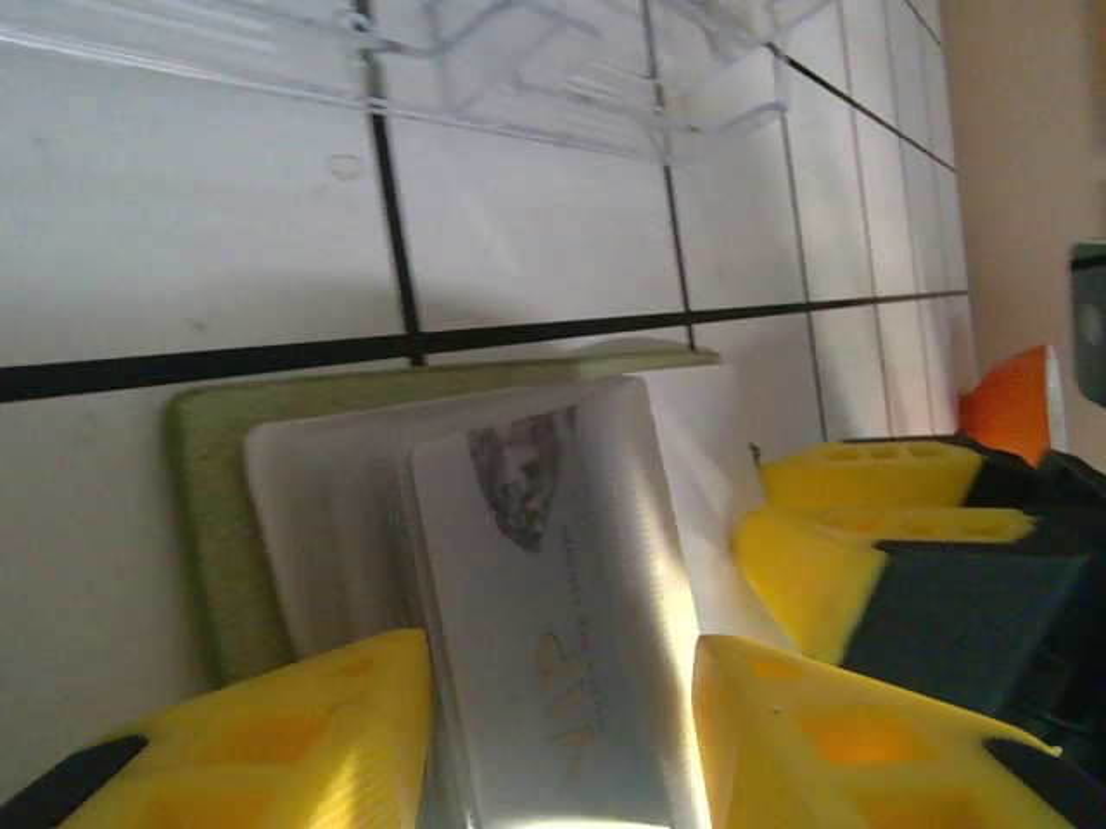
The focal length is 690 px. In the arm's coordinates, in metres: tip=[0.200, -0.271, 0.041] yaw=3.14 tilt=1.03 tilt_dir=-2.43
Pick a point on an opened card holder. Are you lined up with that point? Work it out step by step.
Opened card holder: at (199, 518)
Going straight down, the gripper lands at: (515, 659)
Offset right in the image ≈ -0.035 m
Offset up in the image ≈ 0.020 m
Image right, in the arm's axes = (cos(yaw), sin(yaw)) = (cos(3.14), sin(3.14)) = (-1.000, 0.002)
Image up, in the arm's axes = (-sin(yaw), cos(yaw)) = (-0.002, -1.000)
Move = offset right × image right + offset up × image up = -0.035 × (-1.000, 0.002) + 0.020 × (-0.002, -1.000) = (0.035, -0.020) m
New position = tip + move = (0.200, -0.271) + (0.035, -0.020) = (0.235, -0.291) m
Distance to move = √(0.035² + (-0.020)²) = 0.040 m
Lined up (within 0.02 m)? 0.040 ≥ 0.02, so no
